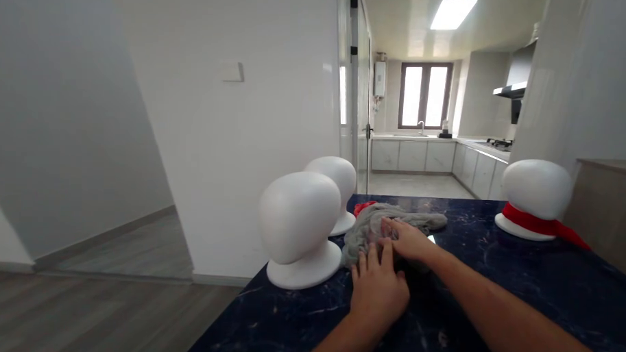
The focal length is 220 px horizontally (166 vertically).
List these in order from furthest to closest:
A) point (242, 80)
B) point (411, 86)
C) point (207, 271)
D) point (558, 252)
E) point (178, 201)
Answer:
1. point (411, 86)
2. point (207, 271)
3. point (178, 201)
4. point (242, 80)
5. point (558, 252)

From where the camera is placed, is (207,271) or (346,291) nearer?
(346,291)

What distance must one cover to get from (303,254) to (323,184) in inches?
6.90

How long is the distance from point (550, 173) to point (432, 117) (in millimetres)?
3491

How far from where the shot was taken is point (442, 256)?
383 mm

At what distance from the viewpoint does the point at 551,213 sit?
17.27 inches

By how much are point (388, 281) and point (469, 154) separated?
2.929 m

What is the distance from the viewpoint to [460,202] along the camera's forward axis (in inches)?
31.07

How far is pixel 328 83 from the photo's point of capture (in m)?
0.808

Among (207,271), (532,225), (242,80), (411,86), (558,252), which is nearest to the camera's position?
(558,252)

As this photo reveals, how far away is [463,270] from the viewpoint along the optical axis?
333 mm

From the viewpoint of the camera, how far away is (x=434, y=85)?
302.8 centimetres

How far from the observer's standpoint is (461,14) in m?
1.337

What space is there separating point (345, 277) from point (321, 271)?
0.184ft

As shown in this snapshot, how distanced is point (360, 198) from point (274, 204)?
0.856 metres

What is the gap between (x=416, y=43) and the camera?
8.896 ft

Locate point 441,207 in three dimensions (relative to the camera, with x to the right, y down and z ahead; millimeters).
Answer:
(483, 169, 753)

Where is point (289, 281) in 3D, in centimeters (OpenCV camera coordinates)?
(-4.0, 28.1, 50.6)

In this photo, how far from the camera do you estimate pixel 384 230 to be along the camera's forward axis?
21.89 inches

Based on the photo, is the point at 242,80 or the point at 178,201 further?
the point at 178,201

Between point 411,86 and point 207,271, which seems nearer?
point 207,271

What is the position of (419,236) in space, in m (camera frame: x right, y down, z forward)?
(0.226, 0.178, 0.446)

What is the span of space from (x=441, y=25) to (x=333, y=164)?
221.5 centimetres
